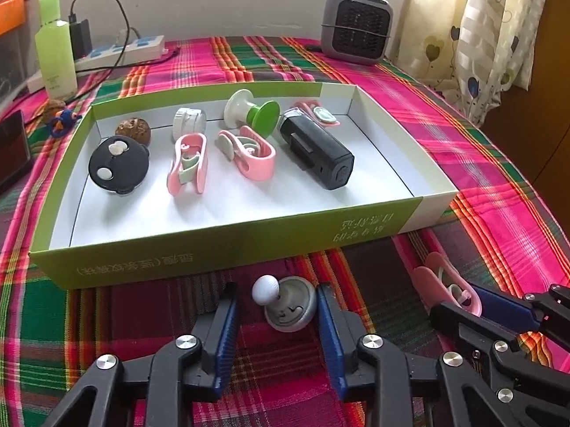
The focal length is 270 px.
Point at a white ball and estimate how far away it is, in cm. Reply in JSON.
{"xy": [265, 290], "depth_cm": 11.2}
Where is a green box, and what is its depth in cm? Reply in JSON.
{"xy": [233, 250], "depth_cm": 12.3}
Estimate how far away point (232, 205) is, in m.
0.162
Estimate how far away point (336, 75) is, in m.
0.339
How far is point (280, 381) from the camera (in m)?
0.105
